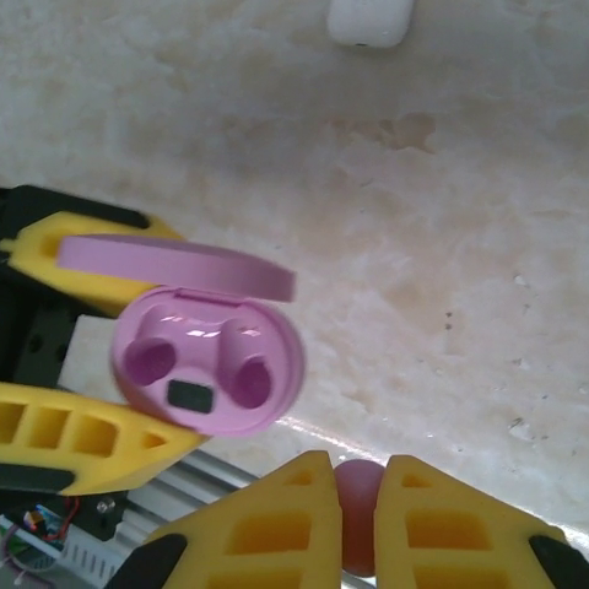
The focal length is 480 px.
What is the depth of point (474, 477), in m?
0.321
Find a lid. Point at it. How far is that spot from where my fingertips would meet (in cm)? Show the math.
Where the fingertips would meet: pixel (360, 482), depth ≈ 9.3 cm
Lid: pixel (156, 260), depth ≈ 10.5 cm
Forward = object depth - fingertip depth = 10.5 - 9.3 = 1.2 cm
Right of the fingertips ≈ -4.4 cm
Down from the fingertips ≈ -4.4 cm
Distance = √(forward² + right² + down²) = √(1.2² + (-4.4)² + (-4.4)²) = 6.3 cm
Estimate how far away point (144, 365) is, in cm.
14.5
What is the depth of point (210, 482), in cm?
39.3
